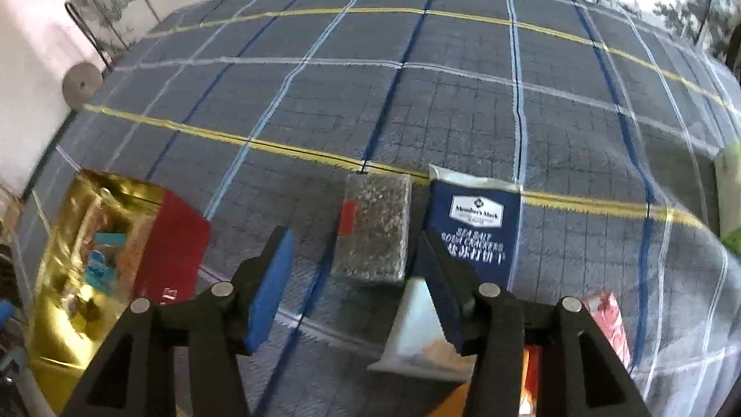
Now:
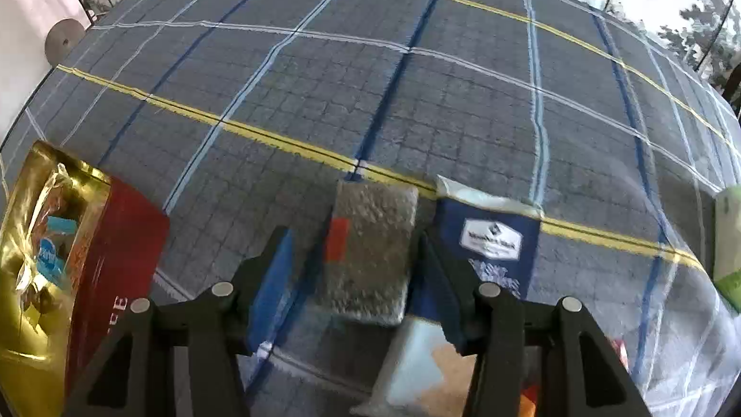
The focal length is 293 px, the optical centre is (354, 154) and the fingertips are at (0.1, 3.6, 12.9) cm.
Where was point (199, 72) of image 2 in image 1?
[224, 102]
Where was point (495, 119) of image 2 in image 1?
[479, 114]
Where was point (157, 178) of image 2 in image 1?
[198, 192]
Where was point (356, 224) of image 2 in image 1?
[362, 205]
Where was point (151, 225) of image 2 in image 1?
[195, 230]
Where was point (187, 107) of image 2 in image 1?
[217, 133]
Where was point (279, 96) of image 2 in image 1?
[296, 117]
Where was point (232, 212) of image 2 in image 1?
[265, 212]
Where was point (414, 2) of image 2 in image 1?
[405, 21]
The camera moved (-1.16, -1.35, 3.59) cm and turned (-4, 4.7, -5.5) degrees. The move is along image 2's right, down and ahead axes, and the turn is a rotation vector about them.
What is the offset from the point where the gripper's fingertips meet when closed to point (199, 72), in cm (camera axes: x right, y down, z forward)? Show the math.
Same point in image 1: (224, 102)
Lens distortion: too large to triangulate
Estimated depth ≈ 22.8 cm
Right of the camera ≈ -13.9 cm
Down from the camera ≈ -7.4 cm
From the fingertips = (right, down, depth) - fingertips = (-13.9, -7.4, 22.8) - (0.1, 3.6, 12.9) = (-14.0, -11.0, 9.9) cm
Is that point where the fingertips would close? no
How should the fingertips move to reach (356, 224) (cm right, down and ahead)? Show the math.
Same point in image 1: (362, 205)
Lens distortion: small
Without the rotation = (362, 205) rotated by (4, -4.7, 5.5) degrees = (334, 184)
Parallax in y = 184 - 224 = -40 px
Pixels from centre = 184 - 154 = 30 px
Depth = (focal length · move down - pixels from centre · move ahead) / parallax = (293 · (-1.35) - 30 · 3.59) / (-40) = (-395.55 - 107.7) / (-40) = -503.25 / (-40) = 12.6 cm
Right of the camera = (x - centre x) · depth / focal length = (356 - 354) · 12.6 / 293 = 0.1 cm
Down from the camera = (y - centre y) · depth / focal length = (224 - 154) · 12.6 / 293 = 3.0 cm
From the fingertips = (right, down, depth) - fingertips = (0.1, 3.0, 12.6) - (0.1, 3.6, 12.9) = (0.0, -0.6, -0.3) cm
Is that point where the fingertips would close? yes
